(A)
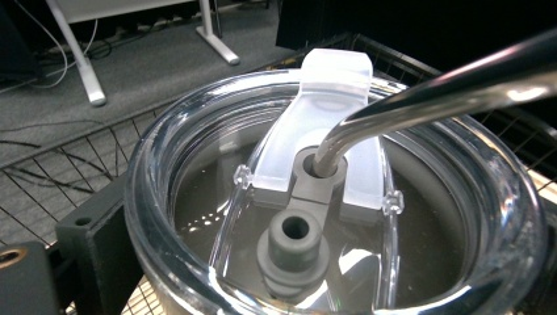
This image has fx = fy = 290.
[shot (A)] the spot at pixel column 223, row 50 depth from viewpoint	1.83 m
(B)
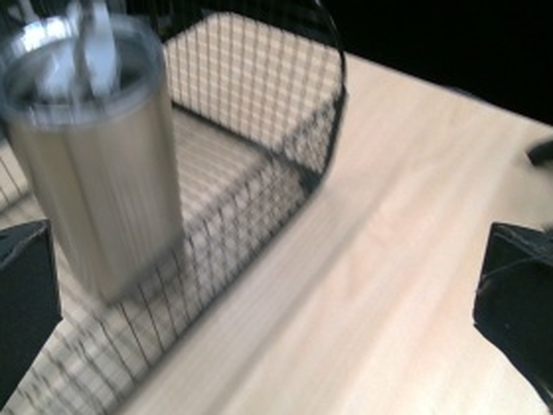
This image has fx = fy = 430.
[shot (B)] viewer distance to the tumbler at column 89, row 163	0.21 m
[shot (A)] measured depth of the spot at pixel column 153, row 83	1.57 m
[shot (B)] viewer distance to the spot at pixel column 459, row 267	0.35 m
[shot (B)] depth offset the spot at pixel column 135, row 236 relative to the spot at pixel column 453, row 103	-0.24 m
